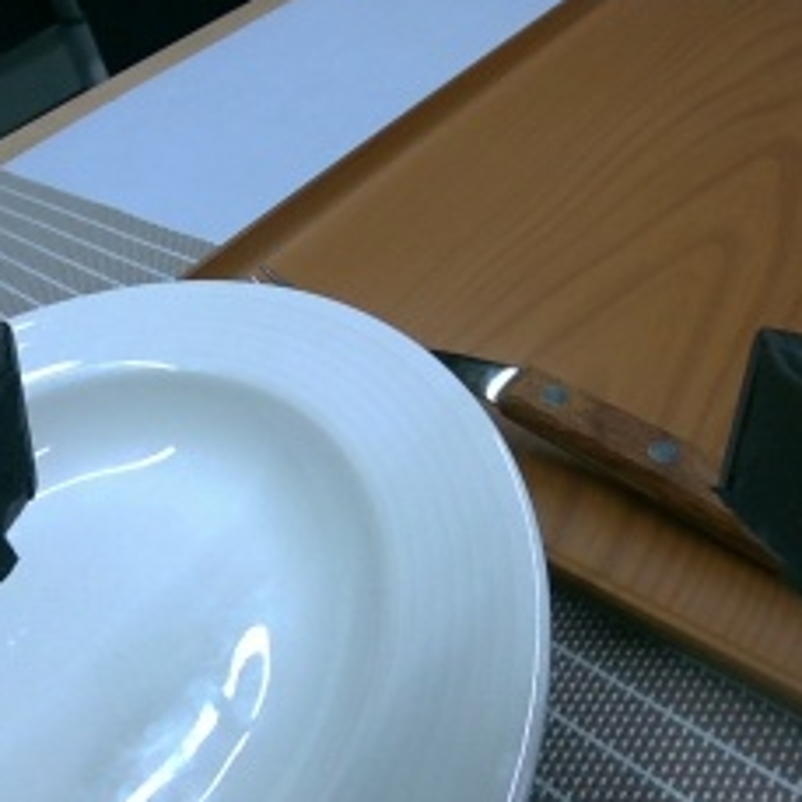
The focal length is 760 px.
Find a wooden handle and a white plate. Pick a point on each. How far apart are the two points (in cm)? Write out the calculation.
Wooden handle: at (607, 439), depth ≈ 16.7 cm
White plate: at (257, 642), depth ≈ 16.5 cm
Offset across the image ≈ 8.9 cm
Depth offset = 16.7 - 16.5 = 0.2 cm
Total distance = sqrt(offset across the image^2 + depth offset^2) = sqrt(8.9^2 + 0.2^2) = 8.9 cm
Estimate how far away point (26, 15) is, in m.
1.679
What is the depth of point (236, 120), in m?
0.401
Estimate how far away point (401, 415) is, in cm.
17.1
